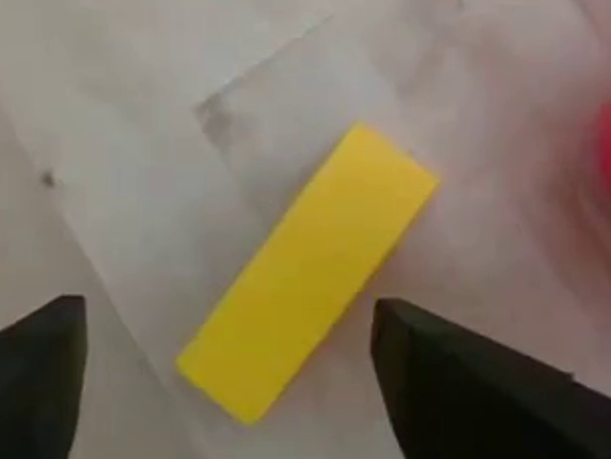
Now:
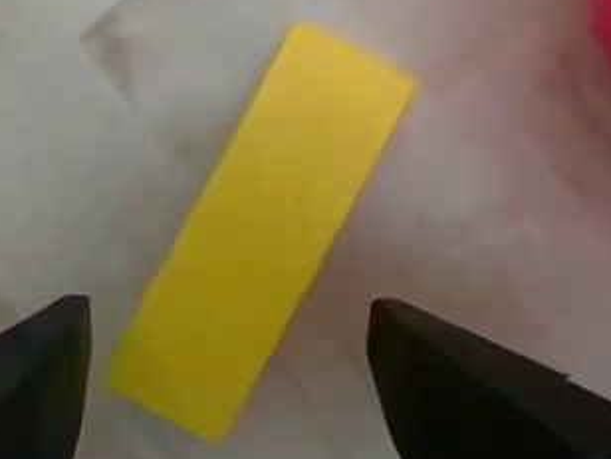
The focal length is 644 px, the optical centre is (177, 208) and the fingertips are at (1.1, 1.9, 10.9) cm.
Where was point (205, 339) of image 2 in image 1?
[254, 344]
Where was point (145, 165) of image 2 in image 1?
[229, 211]
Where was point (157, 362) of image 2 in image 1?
[216, 356]
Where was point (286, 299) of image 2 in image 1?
[319, 324]
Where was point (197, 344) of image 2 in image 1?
[247, 347]
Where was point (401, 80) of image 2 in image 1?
[432, 173]
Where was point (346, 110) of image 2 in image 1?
[385, 190]
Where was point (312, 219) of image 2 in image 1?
[348, 270]
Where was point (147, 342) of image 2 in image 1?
[211, 340]
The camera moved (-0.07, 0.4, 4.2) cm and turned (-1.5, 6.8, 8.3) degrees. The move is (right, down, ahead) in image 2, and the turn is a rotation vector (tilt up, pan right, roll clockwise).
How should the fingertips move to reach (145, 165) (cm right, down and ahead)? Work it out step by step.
Match in image 1: (229, 211)
Lens distortion: small
With the camera's turn undone = (229, 211) rotated by (1.5, -6.8, -8.3) degrees = (151, 192)
Disparity in y = 192 - 165 = 27 px
Pixels from centre = 192 - 208 = -16 px
Depth = (focal length · move down - pixels from centre · move ahead) / disparity = (644 · 0.4 - (-16) · 4.2) / 27 = (257.6 - (-67.2)) / 27 = 324.8 / 27 = 12.0 cm
Right of the camera = (x - centre x) · depth / focal length = (145 - 177) · 12.0 / 644 = -0.6 cm
Down from the camera = (y - centre y) · depth / focal length = (165 - 208) · 12.0 / 644 = -0.8 cm
From the fingertips = (right, down, depth) - fingertips = (-0.6, -0.8, 12.0) - (1.1, 1.9, 10.9) = (-1.7, -2.7, 1.1) cm
If I closed now, would that point be between the fingertips? no
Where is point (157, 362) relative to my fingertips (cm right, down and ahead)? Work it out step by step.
Match in image 1: (216, 356)
Lens distortion: small
With the camera's turn undone = (216, 356) rotated by (1.5, -6.8, -8.3) degrees = (159, 337)
Disparity in y = 337 - 362 = -25 px
Pixels from centre = 337 - 208 = 129 px
Depth = (focal length · move down - pixels from centre · move ahead) / disparity = (644 · 0.4 - 129 · 4.2) / (-25) = (257.6 - 541.8) / (-25) = -284.2 / (-25) = 11.4 cm
Right of the camera = (x - centre x) · depth / focal length = (157 - 177) · 11.4 / 644 = -0.4 cm
Down from the camera = (y - centre y) · depth / focal length = (362 - 208) · 11.4 / 644 = 2.7 cm
From the fingertips = (right, down, depth) - fingertips = (-0.4, 2.7, 11.4) - (1.1, 1.9, 10.9) = (-1.5, 0.8, 0.5) cm
If I closed now, would that point be between the fingertips? yes
